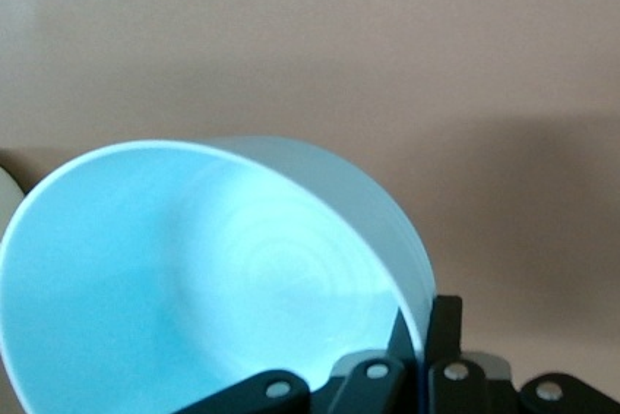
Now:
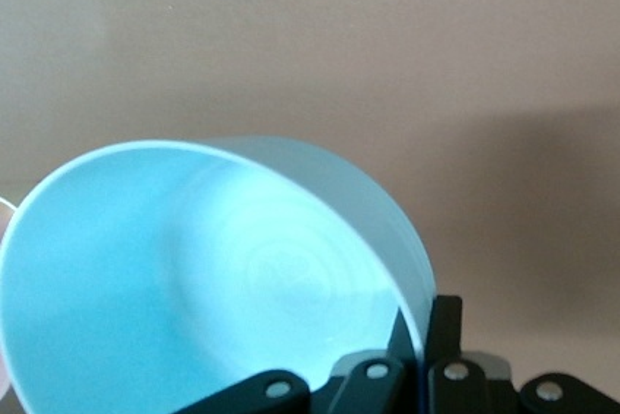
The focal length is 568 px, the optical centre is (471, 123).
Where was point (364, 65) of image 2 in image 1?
[283, 60]
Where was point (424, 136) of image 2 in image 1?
[338, 133]
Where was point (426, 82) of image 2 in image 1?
[341, 81]
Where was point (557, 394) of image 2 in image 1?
on the gripper
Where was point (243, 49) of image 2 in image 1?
[168, 37]
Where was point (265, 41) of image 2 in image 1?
[189, 31]
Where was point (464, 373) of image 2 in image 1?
on the gripper
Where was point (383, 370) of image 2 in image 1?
on the gripper
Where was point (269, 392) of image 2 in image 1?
on the gripper
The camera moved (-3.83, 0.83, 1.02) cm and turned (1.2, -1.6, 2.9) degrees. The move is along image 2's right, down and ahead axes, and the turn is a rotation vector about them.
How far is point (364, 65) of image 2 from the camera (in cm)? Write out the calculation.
In image 1: (283, 60)
Lens distortion: small
Corrected for the turn = (283, 60) rotated by (-1.2, 1.6, -2.9) degrees = (298, 82)
Disparity in x = 298 - 364 = -66 px
Pixels from centre = 298 - 471 = -173 px
Depth = (focal length * move right - pixels from centre * move ahead) / disparity = (568 * (-3.83) - (-173) * 1.02) / (-66) = (-2175.44 - (-176.46)) / (-66) = -1998.98 / (-66) = 30.3 cm
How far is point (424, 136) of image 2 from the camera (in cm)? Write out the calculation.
In image 1: (338, 133)
Lens distortion: small
Corrected for the turn = (338, 133) rotated by (-1.2, 1.6, -2.9) degrees = (356, 151)
Disparity in x = 356 - 424 = -68 px
Pixels from centre = 356 - 471 = -115 px
Depth = (focal length * move right - pixels from centre * move ahead) / disparity = (568 * (-3.83) - (-115) * 1.02) / (-68) = (-2175.44 - (-117.3)) / (-68) = -2058.14 / (-68) = 30.3 cm
